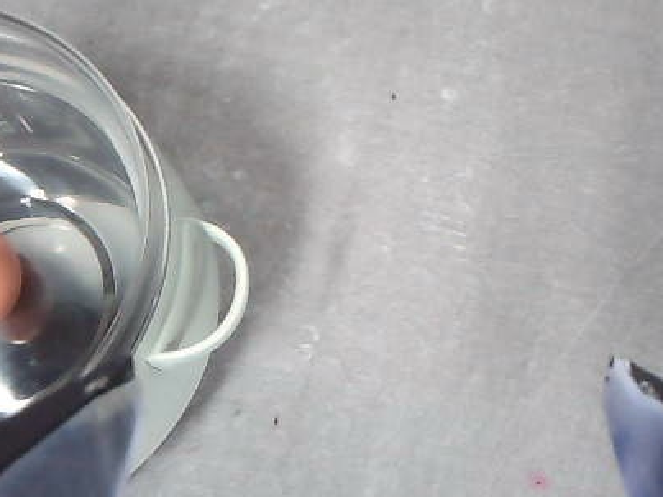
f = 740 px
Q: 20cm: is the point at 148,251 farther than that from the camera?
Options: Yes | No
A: Yes
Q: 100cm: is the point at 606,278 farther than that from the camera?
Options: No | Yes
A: No
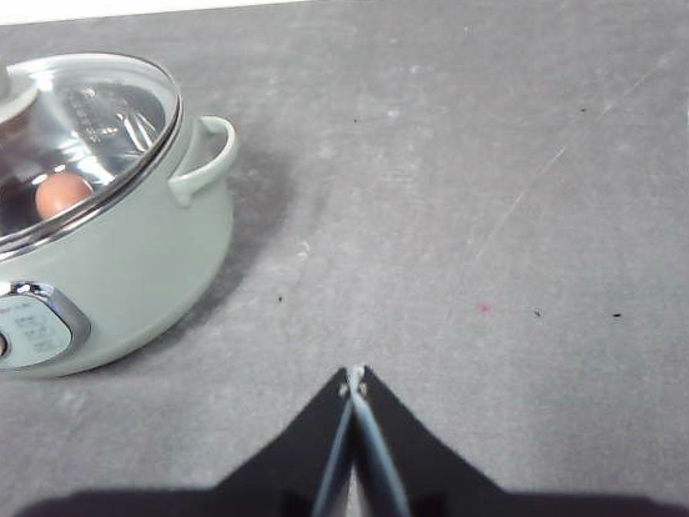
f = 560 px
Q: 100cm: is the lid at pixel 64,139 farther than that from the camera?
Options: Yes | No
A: No
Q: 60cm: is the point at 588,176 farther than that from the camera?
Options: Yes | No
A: No
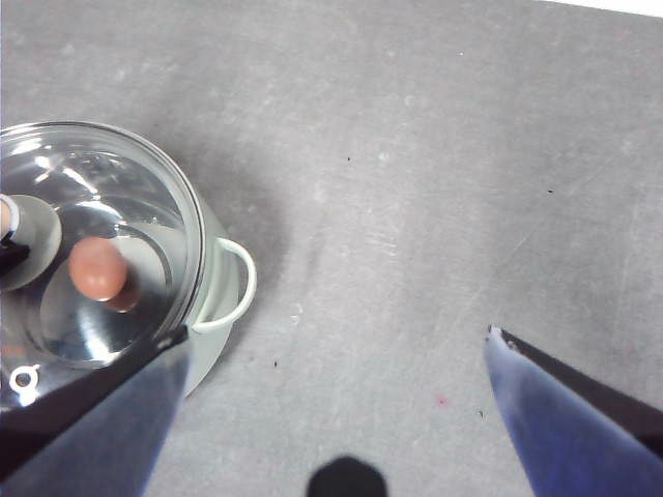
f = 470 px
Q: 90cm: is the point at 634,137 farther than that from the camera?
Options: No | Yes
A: No
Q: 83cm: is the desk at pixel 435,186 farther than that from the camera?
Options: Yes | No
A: No
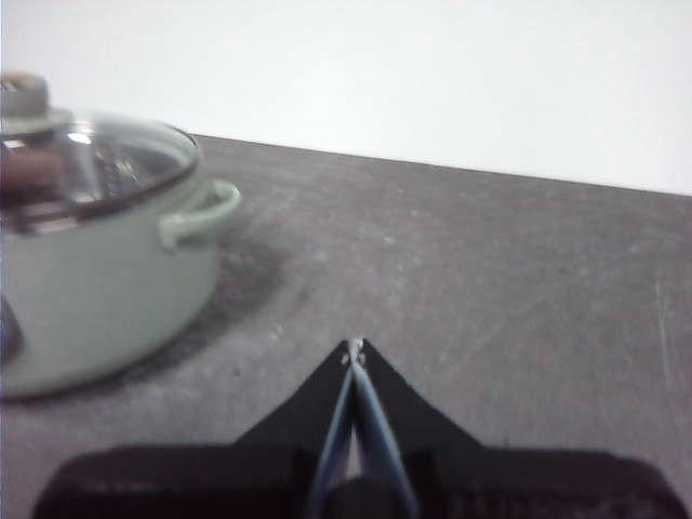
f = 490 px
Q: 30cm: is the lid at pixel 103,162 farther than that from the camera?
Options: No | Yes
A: Yes
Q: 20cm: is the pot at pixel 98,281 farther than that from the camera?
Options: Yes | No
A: Yes
